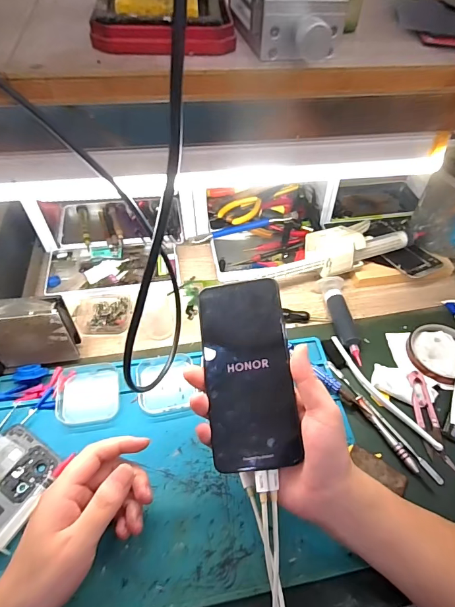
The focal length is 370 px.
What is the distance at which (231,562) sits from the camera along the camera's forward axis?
12.25 inches

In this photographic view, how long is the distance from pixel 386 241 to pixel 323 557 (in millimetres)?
396

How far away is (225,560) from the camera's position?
312 millimetres

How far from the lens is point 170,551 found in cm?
31.7

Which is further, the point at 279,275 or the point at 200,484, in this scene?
the point at 279,275

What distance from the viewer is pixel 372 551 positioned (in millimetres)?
272

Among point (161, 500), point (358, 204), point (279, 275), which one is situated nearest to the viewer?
point (161, 500)

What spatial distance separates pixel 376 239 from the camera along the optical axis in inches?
20.07

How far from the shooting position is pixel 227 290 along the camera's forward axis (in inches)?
13.20

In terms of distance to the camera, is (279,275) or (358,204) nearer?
(279,275)

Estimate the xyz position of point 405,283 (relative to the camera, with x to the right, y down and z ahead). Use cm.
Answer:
(26.4, -2.9, 53.6)

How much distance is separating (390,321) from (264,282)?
0.243 meters

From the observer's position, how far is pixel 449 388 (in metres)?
0.411

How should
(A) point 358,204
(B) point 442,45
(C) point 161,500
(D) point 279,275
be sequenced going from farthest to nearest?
(A) point 358,204
(D) point 279,275
(C) point 161,500
(B) point 442,45

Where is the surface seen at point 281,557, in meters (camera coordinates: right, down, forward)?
(0.048, 0.224, 0.312)

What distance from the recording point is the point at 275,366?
12.24 inches

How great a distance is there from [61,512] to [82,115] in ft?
0.903

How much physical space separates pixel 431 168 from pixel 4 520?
1.600 feet

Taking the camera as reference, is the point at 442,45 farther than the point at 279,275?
No

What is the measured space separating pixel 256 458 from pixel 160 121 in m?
0.262

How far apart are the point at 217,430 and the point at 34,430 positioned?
0.676 feet

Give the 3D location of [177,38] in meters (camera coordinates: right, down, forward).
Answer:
(-0.017, -0.096, 0.145)

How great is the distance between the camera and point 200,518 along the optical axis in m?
0.334
